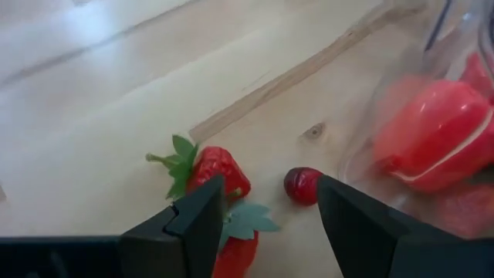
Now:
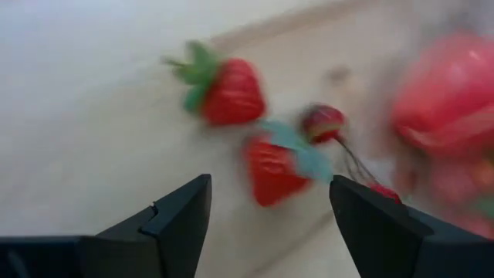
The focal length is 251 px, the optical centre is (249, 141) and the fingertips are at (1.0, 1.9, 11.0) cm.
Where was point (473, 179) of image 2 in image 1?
[479, 212]
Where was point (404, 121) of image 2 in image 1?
[386, 164]
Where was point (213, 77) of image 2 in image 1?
[192, 165]
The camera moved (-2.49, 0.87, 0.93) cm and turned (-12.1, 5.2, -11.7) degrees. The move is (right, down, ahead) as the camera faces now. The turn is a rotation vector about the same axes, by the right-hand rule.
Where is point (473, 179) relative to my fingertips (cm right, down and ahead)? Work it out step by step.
Match in image 1: (479, 212)
Lens distortion: small
With the camera's turn undone = (479, 212) rotated by (12.1, -5.2, 11.7) degrees = (419, 192)
Disparity in x = 419 - 473 = -54 px
Pixels from centre = 419 - 249 = 170 px
Depth = (focal length * move right - pixels from centre * move ahead) / disparity = (251 * (-2.49) - 170 * 0.93) / (-54) = (-624.99 - 158.1) / (-54) = -783.09 / (-54) = 14.5 cm
Right of the camera ~ 13.2 cm
Down from the camera ~ 2.2 cm
Offset = (right, down, depth) - fingertips = (13.2, 2.2, 14.5) - (1.0, 1.9, 11.0) = (12.2, 0.3, 3.5) cm
Is that point where the fingertips would close? no
